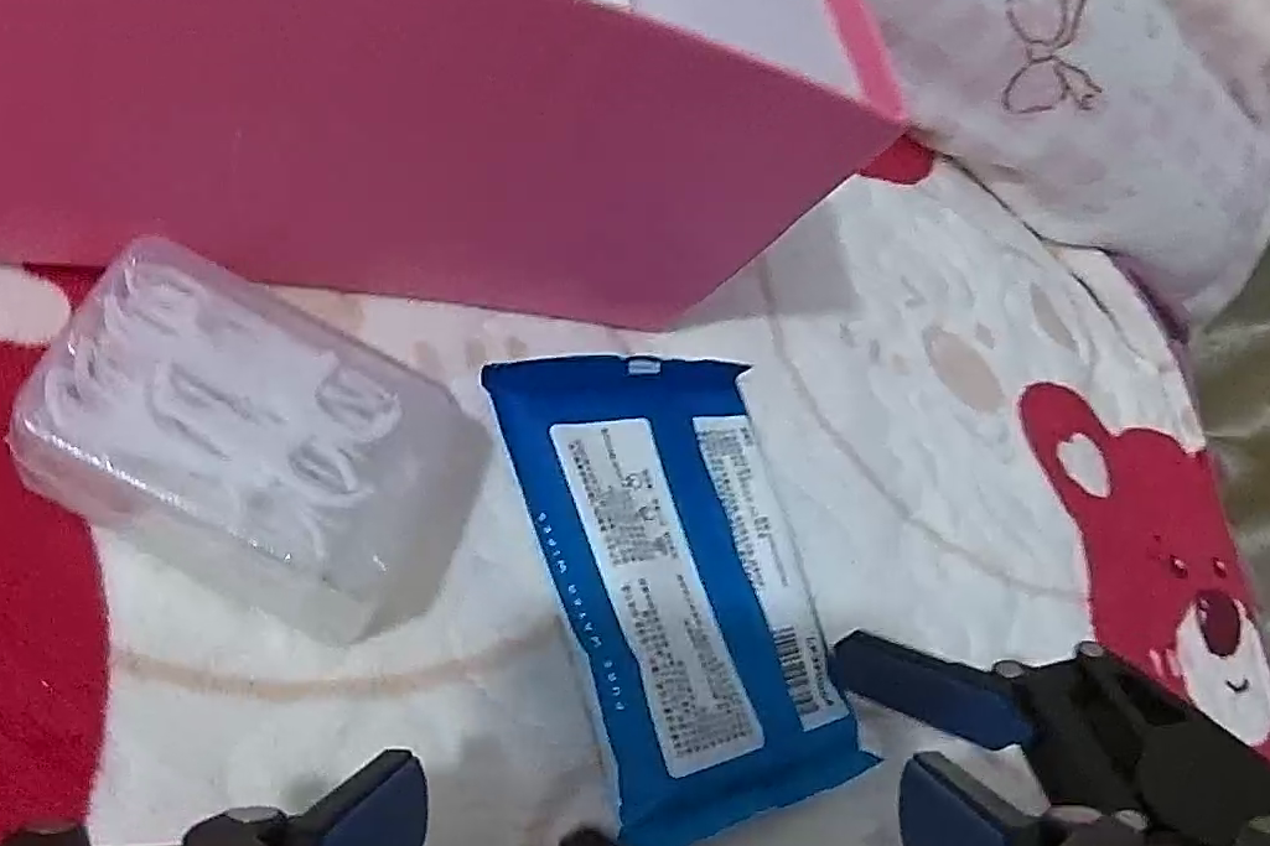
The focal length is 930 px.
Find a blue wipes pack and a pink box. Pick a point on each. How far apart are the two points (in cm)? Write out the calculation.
Blue wipes pack: pixel (642, 476), depth ≈ 23.7 cm
Pink box: pixel (91, 62), depth ≈ 12.9 cm
Gap in the image plane ≈ 12.3 cm
Depth gap = 23.7 - 12.9 = 10.8 cm
Straight-line distance = √(gap in the image plane² + depth gap²) = √(12.3² + 10.8²) = 16.4 cm
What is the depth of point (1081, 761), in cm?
18.7
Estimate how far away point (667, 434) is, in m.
0.246
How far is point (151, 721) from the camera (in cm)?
16.9
